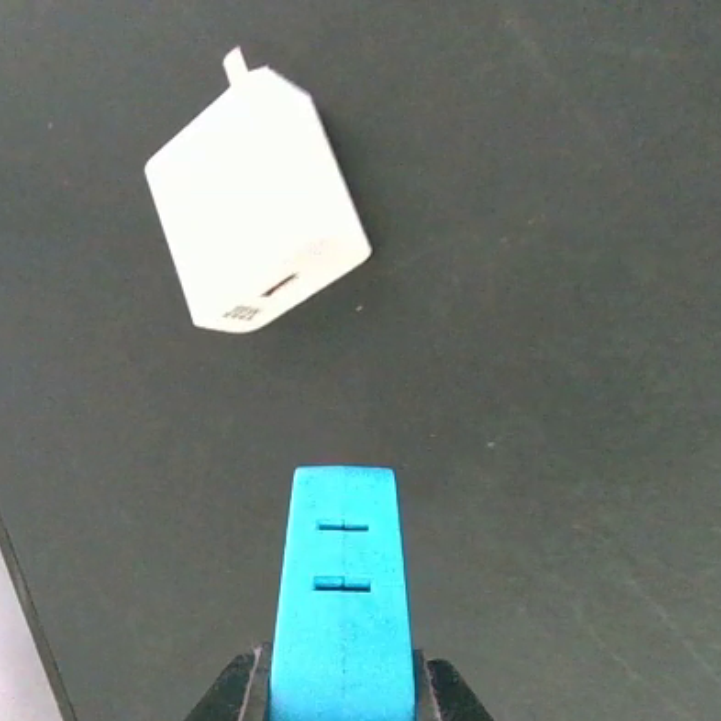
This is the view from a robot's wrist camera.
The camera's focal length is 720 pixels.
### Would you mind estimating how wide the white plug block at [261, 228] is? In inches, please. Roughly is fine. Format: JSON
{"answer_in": 2}

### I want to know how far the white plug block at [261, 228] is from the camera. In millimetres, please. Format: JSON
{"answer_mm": 186}

